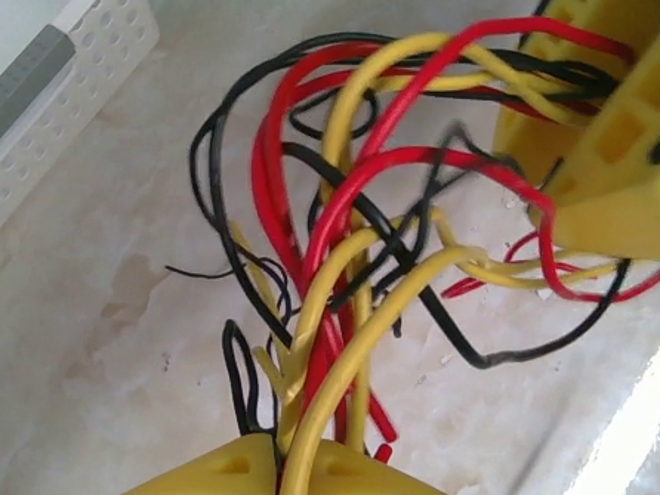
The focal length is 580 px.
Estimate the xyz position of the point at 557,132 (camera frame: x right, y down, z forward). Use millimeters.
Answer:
(59, -30, 156)

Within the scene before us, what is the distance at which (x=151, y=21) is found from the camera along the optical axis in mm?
328

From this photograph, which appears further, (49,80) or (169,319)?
(169,319)

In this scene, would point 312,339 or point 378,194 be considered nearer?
point 312,339

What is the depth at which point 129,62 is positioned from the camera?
331 millimetres

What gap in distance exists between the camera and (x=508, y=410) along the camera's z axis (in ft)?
0.947

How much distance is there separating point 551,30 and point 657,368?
219 millimetres

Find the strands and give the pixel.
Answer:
(338, 226)

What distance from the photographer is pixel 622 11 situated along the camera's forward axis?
0.471ft

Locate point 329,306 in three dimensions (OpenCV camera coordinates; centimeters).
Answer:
(0.0, 0.9, 9.2)

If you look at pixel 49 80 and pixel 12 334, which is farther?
pixel 12 334

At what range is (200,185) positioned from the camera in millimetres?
322

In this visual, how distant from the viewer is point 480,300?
30.4 centimetres

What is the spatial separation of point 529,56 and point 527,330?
0.187 metres

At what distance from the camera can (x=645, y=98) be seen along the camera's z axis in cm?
12.0

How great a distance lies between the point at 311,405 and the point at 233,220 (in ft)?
0.815

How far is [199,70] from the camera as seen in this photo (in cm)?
34.4

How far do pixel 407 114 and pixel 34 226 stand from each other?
220mm
